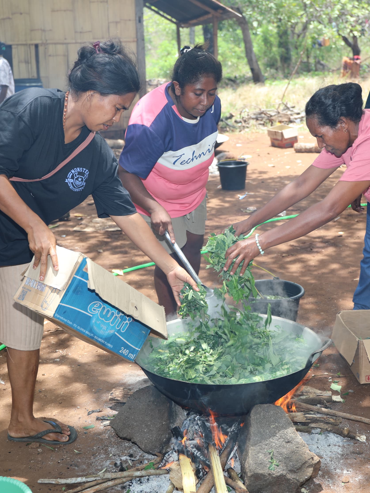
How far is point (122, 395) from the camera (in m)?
3.674
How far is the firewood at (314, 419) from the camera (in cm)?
326.2
